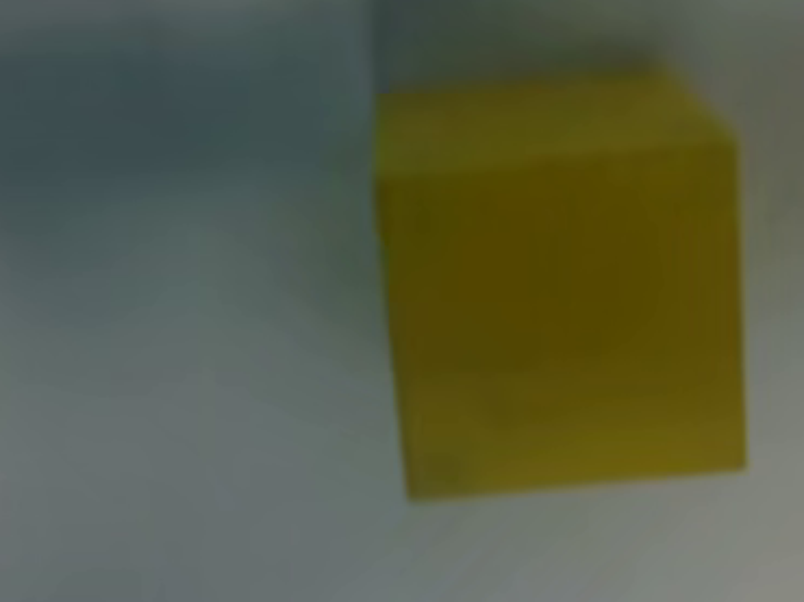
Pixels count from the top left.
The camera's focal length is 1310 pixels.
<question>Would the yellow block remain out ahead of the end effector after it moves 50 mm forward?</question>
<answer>No.</answer>
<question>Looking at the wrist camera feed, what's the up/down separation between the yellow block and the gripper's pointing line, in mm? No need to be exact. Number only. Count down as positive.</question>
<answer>-16</answer>
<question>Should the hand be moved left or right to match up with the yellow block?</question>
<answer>right</answer>
